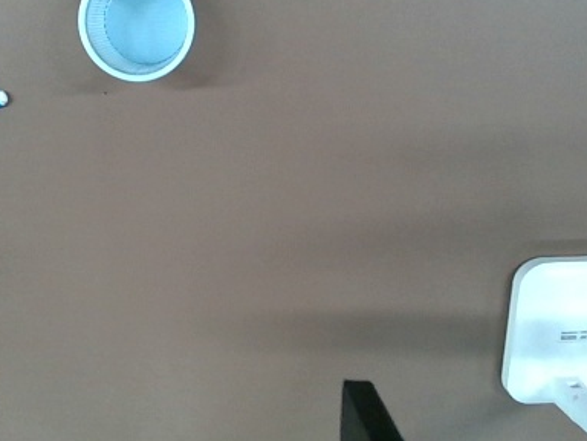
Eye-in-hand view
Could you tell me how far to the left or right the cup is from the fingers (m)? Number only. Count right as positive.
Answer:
-0.056
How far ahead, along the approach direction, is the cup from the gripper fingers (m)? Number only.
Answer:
0.406
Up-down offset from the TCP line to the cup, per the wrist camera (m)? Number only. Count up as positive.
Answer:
0.157
